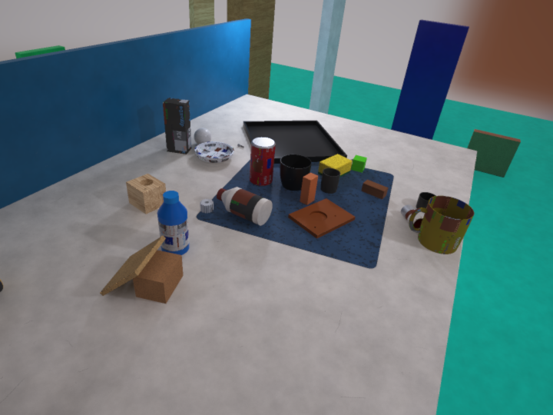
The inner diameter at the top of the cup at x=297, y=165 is 8.3 centimeters.
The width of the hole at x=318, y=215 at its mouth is 4.4 centimeters.
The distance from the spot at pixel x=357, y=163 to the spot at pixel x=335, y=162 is 8.4 centimeters.
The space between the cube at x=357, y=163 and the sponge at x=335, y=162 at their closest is 1.6 centimeters.
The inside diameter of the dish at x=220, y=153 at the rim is 11.4 centimeters.
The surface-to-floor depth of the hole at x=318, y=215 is 0.6 centimeters.
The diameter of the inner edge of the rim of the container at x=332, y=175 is 4.5 centimeters.
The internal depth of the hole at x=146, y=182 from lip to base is 1.5 centimeters.
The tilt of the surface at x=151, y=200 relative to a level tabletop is 90 deg.
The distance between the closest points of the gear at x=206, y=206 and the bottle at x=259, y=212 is 1.2 centimeters.
